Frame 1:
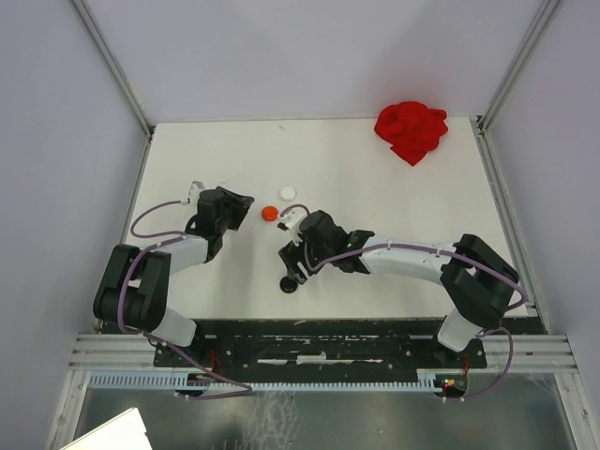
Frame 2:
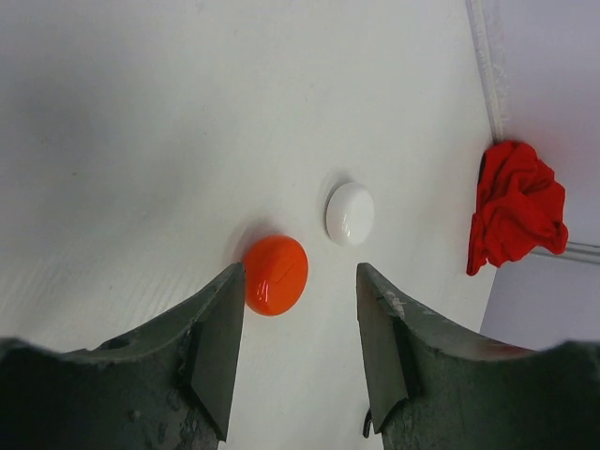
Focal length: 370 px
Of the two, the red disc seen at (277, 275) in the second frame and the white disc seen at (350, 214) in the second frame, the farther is the white disc.
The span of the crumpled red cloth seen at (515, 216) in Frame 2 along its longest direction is 7.8 in.
